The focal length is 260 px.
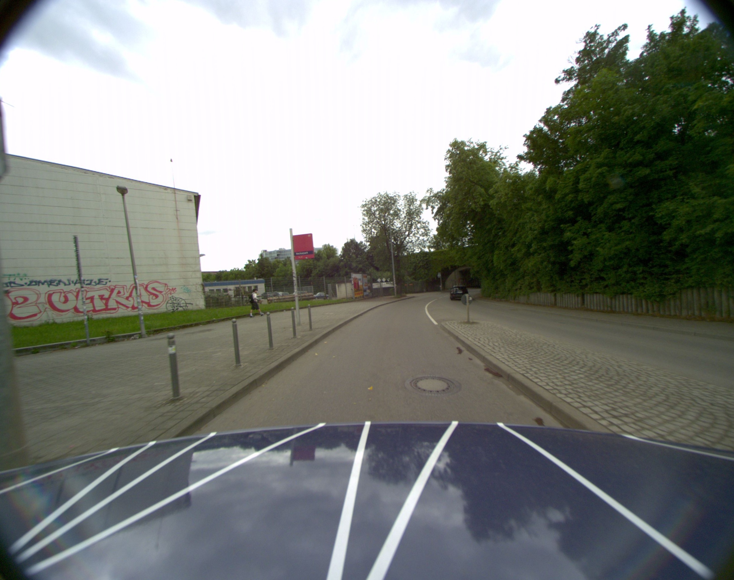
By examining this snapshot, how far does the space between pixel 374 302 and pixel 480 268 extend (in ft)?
38.4

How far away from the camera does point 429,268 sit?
168ft

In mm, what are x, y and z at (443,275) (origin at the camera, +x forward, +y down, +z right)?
(54811, -3674, 15916)

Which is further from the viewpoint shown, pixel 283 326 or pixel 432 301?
pixel 432 301

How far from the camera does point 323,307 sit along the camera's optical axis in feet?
71.7

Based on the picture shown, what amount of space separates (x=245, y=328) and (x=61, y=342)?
22.0ft

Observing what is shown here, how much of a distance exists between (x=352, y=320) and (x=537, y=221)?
35.8 feet

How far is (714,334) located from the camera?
7019mm

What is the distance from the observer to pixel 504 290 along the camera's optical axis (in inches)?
865

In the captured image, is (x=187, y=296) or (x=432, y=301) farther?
(x=432, y=301)

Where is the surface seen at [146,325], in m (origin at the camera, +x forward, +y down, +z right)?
(12.33, 1.55, -10.60)

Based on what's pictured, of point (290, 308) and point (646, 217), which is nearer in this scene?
point (646, 217)

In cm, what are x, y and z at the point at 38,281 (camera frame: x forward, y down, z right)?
(1460, -64, -1867)

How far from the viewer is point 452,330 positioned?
8569mm

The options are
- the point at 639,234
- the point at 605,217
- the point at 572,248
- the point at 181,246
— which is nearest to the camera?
the point at 639,234

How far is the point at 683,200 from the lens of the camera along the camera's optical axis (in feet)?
26.8

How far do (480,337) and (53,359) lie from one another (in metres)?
13.8

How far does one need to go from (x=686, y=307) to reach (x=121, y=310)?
27936 millimetres

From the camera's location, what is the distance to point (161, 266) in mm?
17741

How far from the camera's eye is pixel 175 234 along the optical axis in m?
18.2

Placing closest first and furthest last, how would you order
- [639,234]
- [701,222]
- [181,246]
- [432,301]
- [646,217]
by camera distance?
1. [701,222]
2. [646,217]
3. [639,234]
4. [181,246]
5. [432,301]

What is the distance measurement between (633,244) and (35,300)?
2915 cm

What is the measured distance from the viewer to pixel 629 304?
10.8m
